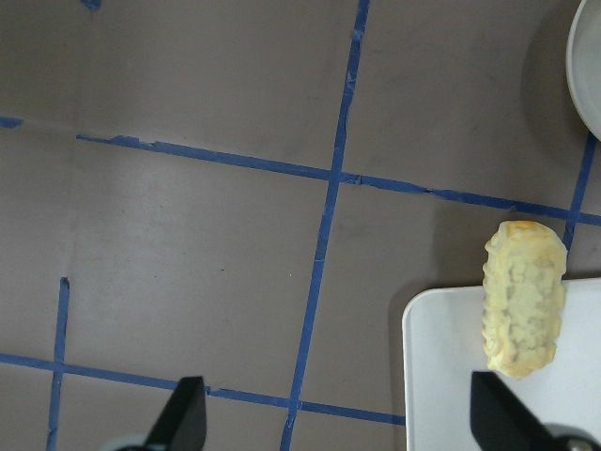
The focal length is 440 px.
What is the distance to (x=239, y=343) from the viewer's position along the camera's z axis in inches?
17.47

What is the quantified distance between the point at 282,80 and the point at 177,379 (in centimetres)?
31.6

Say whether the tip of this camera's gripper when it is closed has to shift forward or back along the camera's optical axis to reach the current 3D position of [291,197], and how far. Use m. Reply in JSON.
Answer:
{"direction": "forward", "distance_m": 0.263}

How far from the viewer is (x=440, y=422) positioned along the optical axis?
0.451 meters

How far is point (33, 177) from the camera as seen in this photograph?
0.421m

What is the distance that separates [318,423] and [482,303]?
20.8 cm

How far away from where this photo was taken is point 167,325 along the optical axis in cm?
44.2

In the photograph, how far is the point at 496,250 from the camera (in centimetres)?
38.1

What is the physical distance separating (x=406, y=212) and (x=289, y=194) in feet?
0.375

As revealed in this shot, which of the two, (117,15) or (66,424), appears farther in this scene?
(66,424)

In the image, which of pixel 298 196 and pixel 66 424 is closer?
pixel 298 196

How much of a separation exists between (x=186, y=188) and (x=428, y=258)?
24.6cm

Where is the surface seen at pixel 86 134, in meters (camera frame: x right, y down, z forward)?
(-0.205, -0.086, 0.415)

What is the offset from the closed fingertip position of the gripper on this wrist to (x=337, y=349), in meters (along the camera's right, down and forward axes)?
(0.024, 0.069, 0.284)

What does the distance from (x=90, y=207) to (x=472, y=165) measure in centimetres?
37.1

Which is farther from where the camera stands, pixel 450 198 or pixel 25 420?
pixel 25 420

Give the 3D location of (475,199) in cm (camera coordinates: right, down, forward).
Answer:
(16.7, -2.5, 42.2)

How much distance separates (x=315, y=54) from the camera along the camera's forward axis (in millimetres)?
404

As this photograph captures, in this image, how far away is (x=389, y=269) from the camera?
432 millimetres

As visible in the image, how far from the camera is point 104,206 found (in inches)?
16.72

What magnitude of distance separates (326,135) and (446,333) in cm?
23.0

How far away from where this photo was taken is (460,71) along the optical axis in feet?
1.332

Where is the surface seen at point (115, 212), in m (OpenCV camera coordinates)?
(-0.183, -0.012, 0.426)

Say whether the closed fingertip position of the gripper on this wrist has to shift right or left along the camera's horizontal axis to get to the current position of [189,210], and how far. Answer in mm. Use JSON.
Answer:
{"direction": "left", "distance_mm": 122}

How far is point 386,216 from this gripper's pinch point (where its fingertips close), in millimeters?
282
